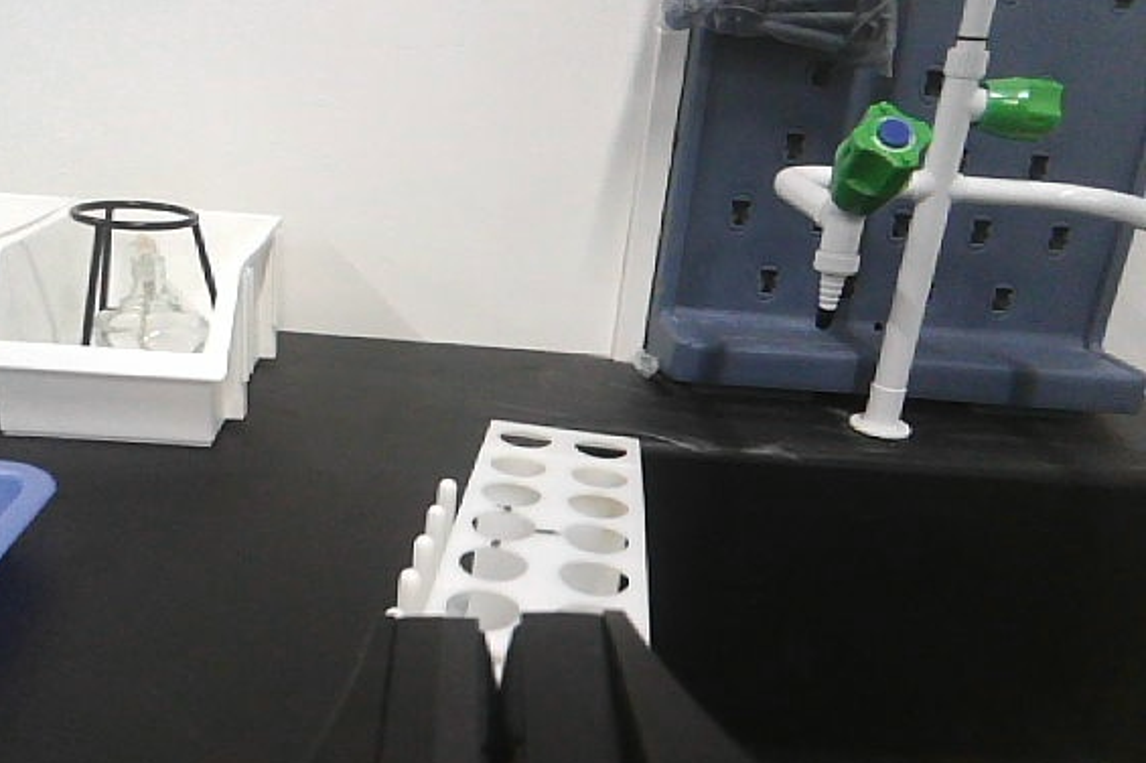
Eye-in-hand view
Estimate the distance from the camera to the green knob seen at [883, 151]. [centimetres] 50.8 centimetres.
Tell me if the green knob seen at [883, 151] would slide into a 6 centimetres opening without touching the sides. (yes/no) Yes.
